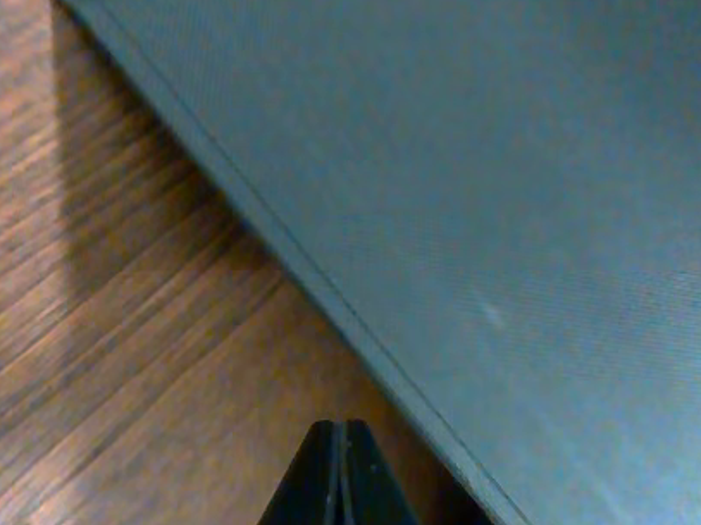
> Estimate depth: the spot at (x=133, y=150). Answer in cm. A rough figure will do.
10 cm from the camera.
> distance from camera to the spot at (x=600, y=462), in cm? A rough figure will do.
About 9 cm from the camera.
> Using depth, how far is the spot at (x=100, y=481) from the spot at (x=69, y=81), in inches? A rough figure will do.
About 3 in apart.
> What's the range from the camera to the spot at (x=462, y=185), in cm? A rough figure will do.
10 cm.
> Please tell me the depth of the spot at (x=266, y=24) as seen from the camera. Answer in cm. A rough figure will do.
Its depth is about 10 cm.
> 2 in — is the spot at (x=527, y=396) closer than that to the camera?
No
